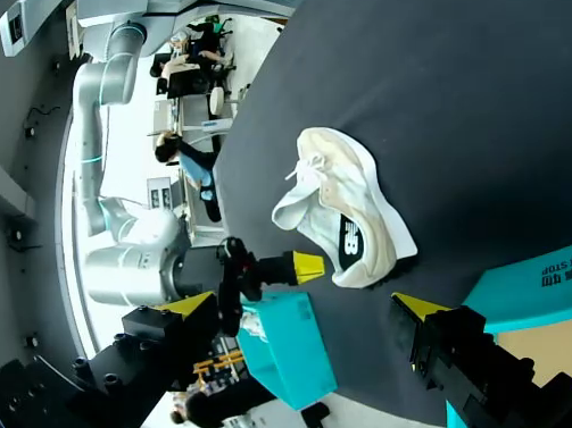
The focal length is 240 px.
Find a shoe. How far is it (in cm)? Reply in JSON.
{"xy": [337, 206], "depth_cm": 30.6}
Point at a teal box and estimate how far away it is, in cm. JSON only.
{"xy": [291, 364], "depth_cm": 48.5}
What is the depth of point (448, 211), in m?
0.268
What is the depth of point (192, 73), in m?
2.758
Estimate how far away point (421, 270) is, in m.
0.311
